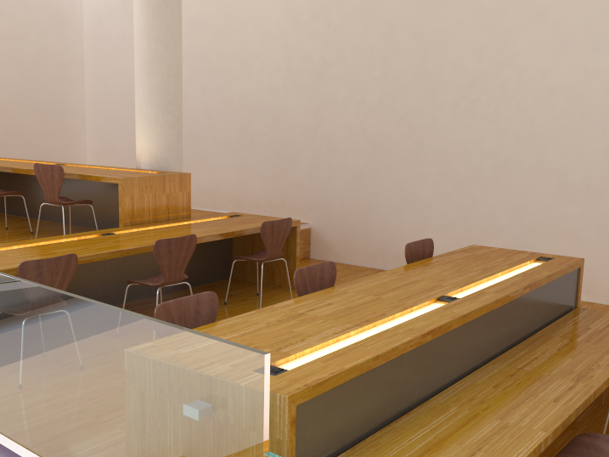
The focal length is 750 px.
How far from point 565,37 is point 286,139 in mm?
2946

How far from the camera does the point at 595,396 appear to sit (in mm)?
3422

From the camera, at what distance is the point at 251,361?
7.51 feet

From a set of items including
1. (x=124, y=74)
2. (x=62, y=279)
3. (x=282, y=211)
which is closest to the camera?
(x=62, y=279)

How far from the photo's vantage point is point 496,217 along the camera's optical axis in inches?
265

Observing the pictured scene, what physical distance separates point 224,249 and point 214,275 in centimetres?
26

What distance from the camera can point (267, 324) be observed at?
319 centimetres

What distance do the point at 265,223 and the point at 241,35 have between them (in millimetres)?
3287

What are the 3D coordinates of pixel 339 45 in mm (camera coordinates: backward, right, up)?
(-7483, 339, 1795)

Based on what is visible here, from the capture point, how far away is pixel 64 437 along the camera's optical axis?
306 centimetres

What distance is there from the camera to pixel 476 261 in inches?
187

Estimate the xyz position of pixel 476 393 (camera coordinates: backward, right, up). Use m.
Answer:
(-3.31, 0.75, -0.73)

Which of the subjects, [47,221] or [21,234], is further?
[47,221]

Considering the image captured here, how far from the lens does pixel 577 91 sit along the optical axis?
623 centimetres

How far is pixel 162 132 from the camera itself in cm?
672

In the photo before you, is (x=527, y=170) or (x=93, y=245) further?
(x=527, y=170)

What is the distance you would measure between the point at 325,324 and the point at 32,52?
730cm

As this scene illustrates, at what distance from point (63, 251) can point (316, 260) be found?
11.6ft

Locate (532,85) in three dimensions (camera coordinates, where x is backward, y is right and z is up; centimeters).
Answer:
(-643, 191, 119)

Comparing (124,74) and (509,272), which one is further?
(124,74)

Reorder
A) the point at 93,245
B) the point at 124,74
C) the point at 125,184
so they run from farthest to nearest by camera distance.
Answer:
the point at 124,74
the point at 125,184
the point at 93,245

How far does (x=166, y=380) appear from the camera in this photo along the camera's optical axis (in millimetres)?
2573

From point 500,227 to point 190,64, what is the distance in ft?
13.3
